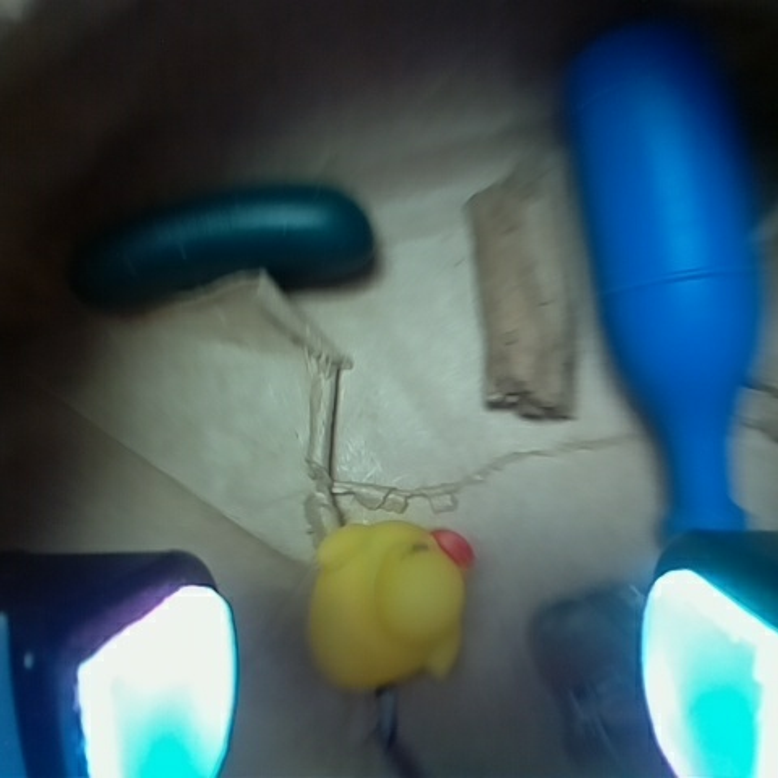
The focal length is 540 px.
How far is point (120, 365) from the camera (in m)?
0.137
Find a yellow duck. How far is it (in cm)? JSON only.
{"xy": [388, 595], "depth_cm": 10.2}
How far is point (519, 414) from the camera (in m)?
0.128
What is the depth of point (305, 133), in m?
0.130
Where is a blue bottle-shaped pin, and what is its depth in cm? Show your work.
Pixel: (655, 133)
Endpoints: (597, 291), (757, 265)
Size in the image = √((757 − 597)² + (291 − 265)²) = 162 px
Physical size ≈ 3.2 cm
Distance from the camera = focal length × physical size / size in the image = 540 × 3.2 / 162 = 10.7 cm
